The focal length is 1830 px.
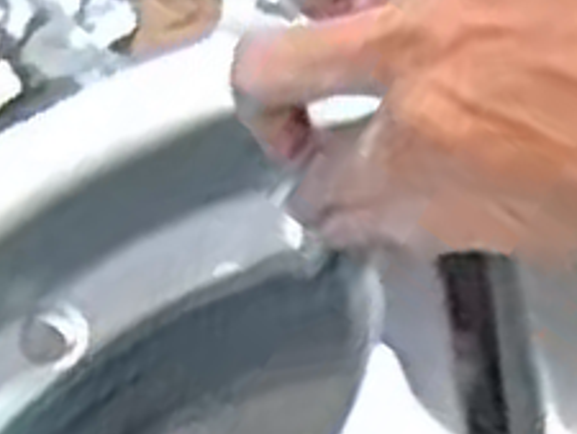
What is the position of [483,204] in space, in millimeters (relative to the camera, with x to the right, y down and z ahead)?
(47, -3, 446)

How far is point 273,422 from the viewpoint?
0.66 m

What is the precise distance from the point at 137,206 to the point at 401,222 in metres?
0.09

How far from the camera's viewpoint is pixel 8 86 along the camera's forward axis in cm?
71.3

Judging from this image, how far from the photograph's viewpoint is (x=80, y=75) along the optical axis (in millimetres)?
707

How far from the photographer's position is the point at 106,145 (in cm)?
51.0

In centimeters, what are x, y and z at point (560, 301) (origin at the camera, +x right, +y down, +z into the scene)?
(7.0, 2.2, 47.8)

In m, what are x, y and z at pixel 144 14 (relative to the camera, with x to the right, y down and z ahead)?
(-0.061, -0.086, 0.767)

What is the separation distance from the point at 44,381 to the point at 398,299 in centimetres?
10.4

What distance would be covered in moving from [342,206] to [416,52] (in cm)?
5.6

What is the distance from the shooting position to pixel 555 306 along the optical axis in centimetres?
47.9

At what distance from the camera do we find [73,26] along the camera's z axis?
2.355 ft

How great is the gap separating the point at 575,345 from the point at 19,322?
0.16 m

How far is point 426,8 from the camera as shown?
1.427ft

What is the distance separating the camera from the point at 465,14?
0.43 metres

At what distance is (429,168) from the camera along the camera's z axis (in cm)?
44.6
